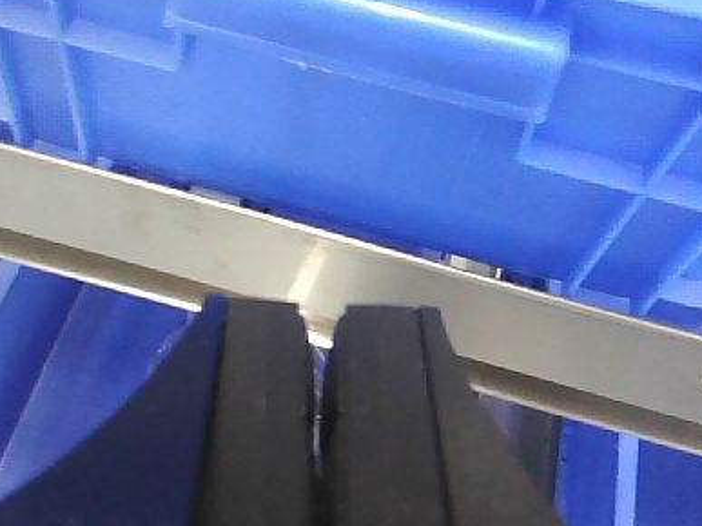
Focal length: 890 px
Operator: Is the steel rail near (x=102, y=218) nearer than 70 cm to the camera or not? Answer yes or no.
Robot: Yes.
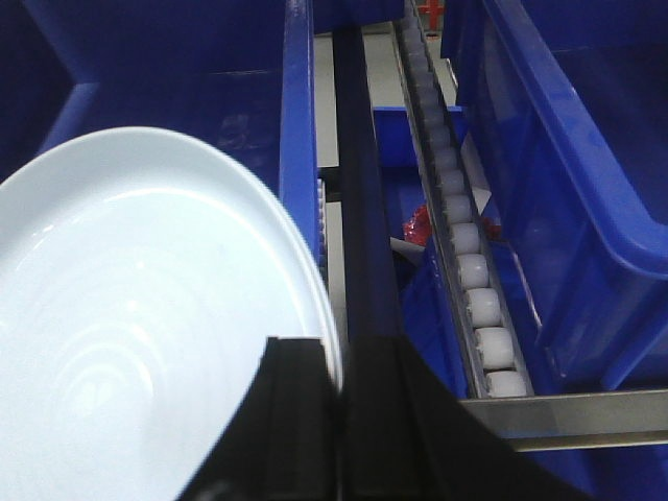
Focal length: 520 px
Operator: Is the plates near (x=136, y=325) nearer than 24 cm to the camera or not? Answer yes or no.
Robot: Yes.
